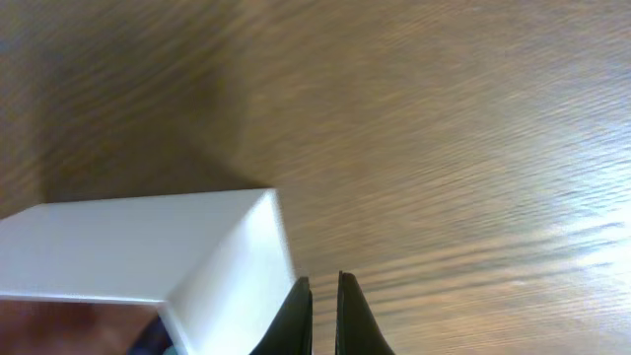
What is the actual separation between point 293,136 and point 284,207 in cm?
4.3

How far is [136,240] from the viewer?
0.149 metres

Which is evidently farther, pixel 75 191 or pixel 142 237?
pixel 75 191

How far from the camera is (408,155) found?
15.6cm

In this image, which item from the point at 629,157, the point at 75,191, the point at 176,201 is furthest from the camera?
the point at 75,191

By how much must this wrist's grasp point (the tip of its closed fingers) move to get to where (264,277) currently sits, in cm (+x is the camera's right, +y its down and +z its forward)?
(-2.5, 1.8, 7.2)

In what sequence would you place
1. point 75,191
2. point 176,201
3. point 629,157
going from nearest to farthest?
point 629,157
point 176,201
point 75,191

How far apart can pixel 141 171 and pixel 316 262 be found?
4.90 inches

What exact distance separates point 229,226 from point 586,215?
16.4 centimetres

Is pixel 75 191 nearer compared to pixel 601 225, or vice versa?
pixel 601 225

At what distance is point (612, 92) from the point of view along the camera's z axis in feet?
0.416

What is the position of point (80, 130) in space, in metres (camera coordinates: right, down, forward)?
(-0.148, -0.029, 0.202)

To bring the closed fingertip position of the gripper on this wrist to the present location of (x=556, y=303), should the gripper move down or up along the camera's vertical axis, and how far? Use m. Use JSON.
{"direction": "down", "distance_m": 0.031}

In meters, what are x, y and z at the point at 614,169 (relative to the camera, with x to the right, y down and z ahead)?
(0.130, -0.003, 0.136)

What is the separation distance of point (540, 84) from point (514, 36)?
0.90 inches

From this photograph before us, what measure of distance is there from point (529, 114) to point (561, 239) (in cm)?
6.4

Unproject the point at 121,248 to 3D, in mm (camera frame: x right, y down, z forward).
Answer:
(-86, 32, 144)

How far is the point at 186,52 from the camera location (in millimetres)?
166

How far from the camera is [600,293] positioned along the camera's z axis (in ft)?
0.516

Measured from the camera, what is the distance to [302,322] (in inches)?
2.66

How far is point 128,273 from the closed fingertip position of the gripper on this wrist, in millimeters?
75

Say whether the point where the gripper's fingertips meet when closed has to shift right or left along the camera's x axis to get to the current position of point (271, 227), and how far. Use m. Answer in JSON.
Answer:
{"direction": "left", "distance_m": 0.023}

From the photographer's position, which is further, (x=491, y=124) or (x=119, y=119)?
(x=119, y=119)

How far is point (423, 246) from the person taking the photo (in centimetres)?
17.2

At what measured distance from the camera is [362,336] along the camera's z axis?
2.40 inches

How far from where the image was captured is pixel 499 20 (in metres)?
0.127
